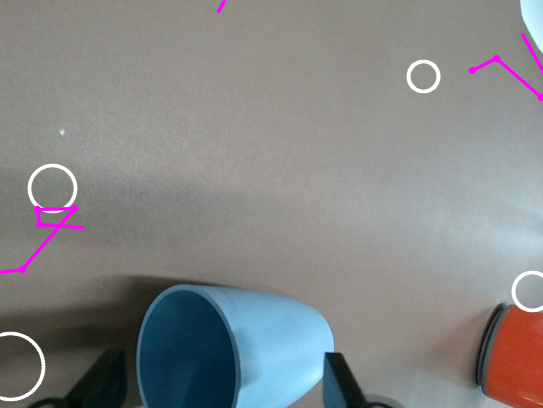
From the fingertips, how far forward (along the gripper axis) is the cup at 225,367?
Roughly 2.7 in ahead of the tips.

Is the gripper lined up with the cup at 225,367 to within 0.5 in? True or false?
False.

